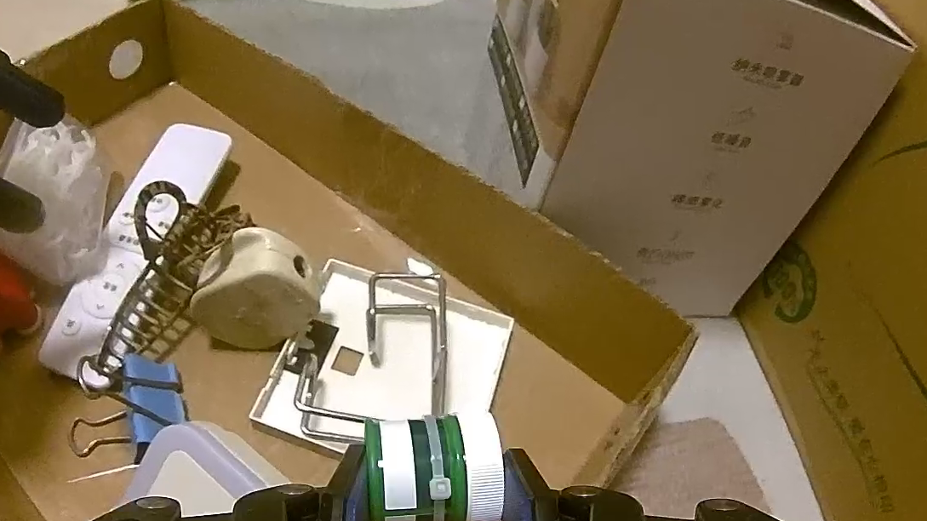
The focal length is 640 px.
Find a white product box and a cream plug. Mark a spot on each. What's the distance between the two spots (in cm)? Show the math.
White product box: pixel (694, 131), depth ≈ 21.1 cm
Cream plug: pixel (255, 297), depth ≈ 23.2 cm
Gap across the image ≈ 17.1 cm
Depth gap = 23.2 - 21.1 = 2.1 cm
Total distance = √(gap across the image² + depth gap²) = √(17.1² + 2.1²) = 17.2 cm
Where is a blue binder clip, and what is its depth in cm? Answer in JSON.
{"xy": [151, 391], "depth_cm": 22.9}
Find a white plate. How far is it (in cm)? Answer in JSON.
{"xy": [396, 352], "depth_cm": 26.8}
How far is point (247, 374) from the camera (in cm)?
25.4
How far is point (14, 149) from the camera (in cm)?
23.3
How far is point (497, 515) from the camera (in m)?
0.13
